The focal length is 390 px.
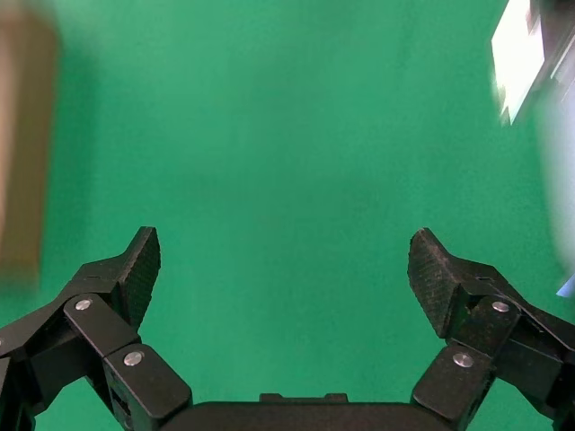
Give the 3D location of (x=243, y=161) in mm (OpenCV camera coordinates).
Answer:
(-36, -44, 314)

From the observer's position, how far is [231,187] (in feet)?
1.022

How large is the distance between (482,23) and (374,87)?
0.322 feet

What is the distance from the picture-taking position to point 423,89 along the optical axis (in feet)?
1.028

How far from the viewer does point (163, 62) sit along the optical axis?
0.329m

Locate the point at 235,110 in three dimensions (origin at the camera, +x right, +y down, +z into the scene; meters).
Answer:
(-0.043, -0.086, 0.319)

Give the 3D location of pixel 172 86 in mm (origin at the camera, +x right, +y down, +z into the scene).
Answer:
(-97, -109, 326)

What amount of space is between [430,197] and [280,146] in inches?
4.77

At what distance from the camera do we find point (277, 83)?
32.0 cm

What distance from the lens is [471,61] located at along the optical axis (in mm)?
315

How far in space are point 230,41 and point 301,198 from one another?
0.483 ft

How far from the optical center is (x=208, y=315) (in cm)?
29.9

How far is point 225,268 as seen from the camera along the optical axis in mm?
303

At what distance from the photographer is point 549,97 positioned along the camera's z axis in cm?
30.9

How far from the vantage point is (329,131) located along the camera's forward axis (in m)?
0.313

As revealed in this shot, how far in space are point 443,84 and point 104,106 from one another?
0.918 feet

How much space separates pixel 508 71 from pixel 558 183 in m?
0.093

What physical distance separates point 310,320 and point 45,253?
227 mm
